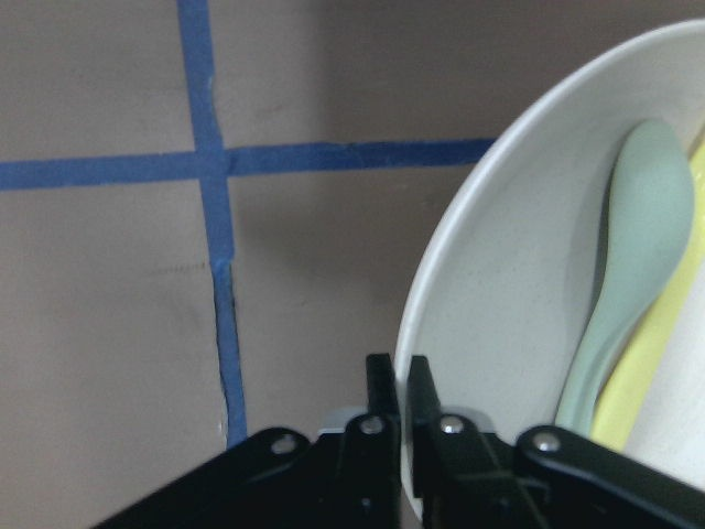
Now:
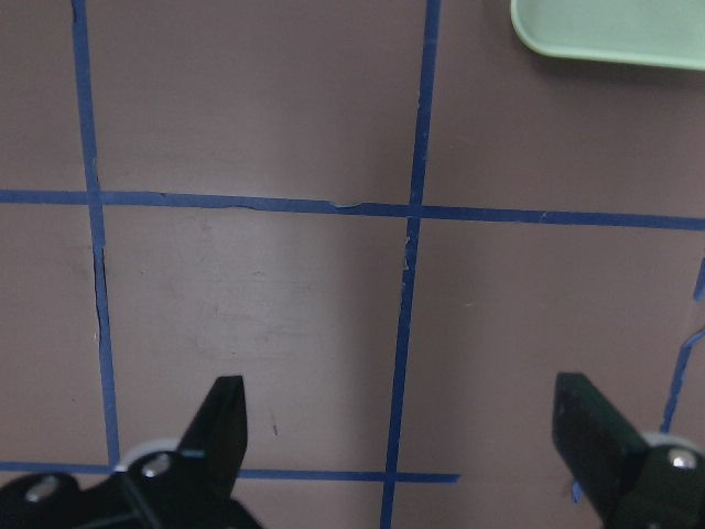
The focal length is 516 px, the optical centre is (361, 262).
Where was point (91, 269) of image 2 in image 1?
[210, 305]
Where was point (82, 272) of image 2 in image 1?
[191, 313]
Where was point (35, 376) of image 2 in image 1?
[112, 501]
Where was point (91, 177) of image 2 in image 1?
[206, 122]
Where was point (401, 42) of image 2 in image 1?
out of view
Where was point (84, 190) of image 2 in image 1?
[191, 149]
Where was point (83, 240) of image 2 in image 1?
[191, 252]
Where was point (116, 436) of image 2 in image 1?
out of view
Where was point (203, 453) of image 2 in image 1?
on the gripper
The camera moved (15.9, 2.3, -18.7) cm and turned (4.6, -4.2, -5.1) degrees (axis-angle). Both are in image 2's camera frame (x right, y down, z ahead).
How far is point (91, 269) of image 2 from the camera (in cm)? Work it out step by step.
In image 1: (210, 305)
Lens distortion: small
Without the rotation = (210, 305) rotated by (-4.6, 4.2, 5.1) degrees = (244, 334)
Parallax in x = 244 - 91 = 153 px
Pixels from centre = 244 - 361 = -117 px
Depth = (focal length * move right - pixels from centre * move ahead) / parallax = (516 * 15.9 - (-117) * (-18.7)) / 153 = (8204.4 - 2187.9) / 153 = 6016.5 / 153 = 39.3 cm
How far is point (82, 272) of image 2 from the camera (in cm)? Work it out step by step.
In image 1: (191, 313)
Lens distortion: small
Without the rotation = (191, 313) rotated by (-4.6, 4.2, 5.1) degrees = (225, 340)
Parallax in x = 225 - 82 = 143 px
Pixels from centre = 225 - 361 = -136 px
Depth = (focal length * move right - pixels from centre * move ahead) / parallax = (516 * 15.9 - (-136) * (-18.7)) / 143 = (8204.4 - 2543.2) / 143 = 5661.2 / 143 = 39.6 cm
